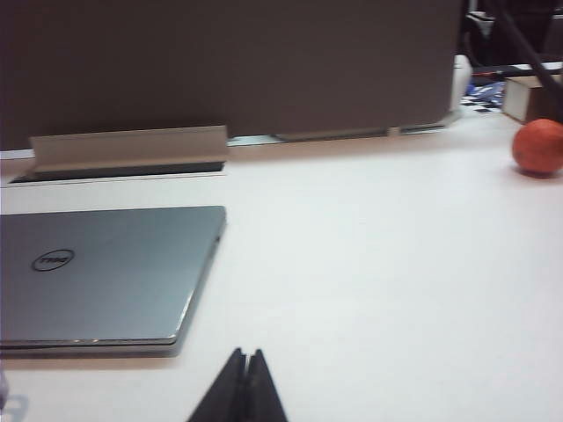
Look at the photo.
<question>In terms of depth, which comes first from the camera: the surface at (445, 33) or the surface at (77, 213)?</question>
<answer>the surface at (77, 213)</answer>
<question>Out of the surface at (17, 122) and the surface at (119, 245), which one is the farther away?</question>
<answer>the surface at (17, 122)</answer>
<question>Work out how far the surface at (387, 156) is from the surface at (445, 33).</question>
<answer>approx. 22.3 centimeters</answer>
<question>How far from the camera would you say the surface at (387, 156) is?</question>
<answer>approx. 68.1 centimeters</answer>
